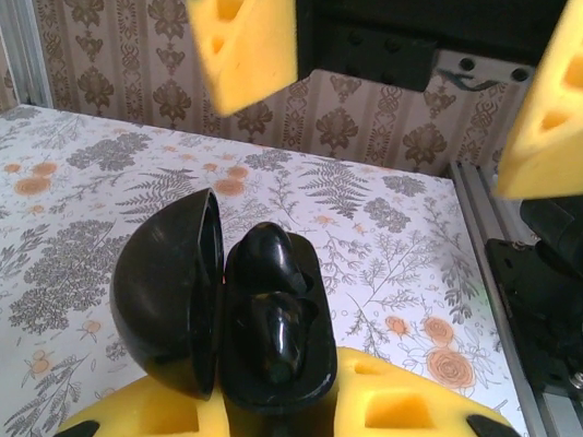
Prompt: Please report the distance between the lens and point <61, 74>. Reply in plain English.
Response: Point <61, 74> is at a depth of 721 mm.

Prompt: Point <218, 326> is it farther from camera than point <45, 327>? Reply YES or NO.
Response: NO.

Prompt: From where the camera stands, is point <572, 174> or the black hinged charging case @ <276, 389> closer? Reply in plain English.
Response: Between point <572, 174> and the black hinged charging case @ <276, 389>, the one that comes first in depth is the black hinged charging case @ <276, 389>.

